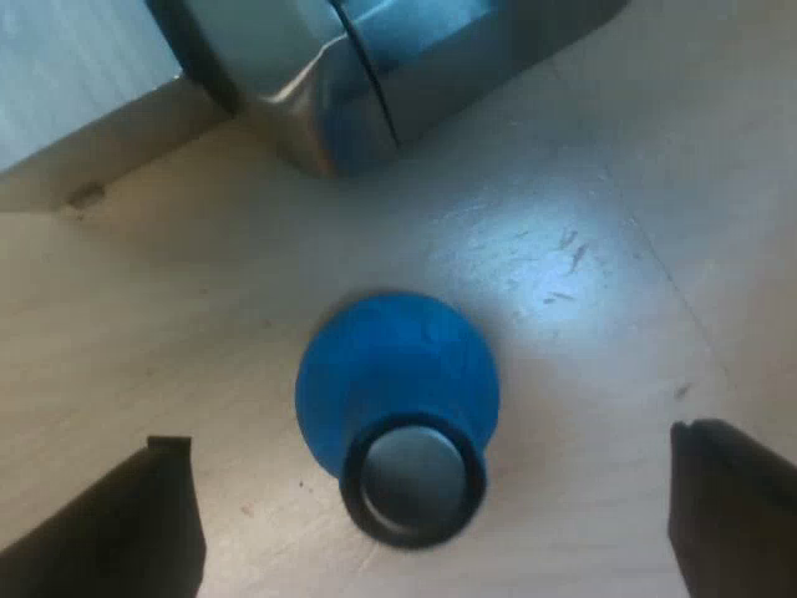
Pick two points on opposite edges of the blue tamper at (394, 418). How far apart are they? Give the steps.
Real span ≈ 4.9 cm
Opposite edges: (295, 402), (491, 434)
Span in pixels = √((491 − 295)² + (434 − 402)²) = 199 px
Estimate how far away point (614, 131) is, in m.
0.192
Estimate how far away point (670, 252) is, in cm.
19.6
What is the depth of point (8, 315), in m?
0.187
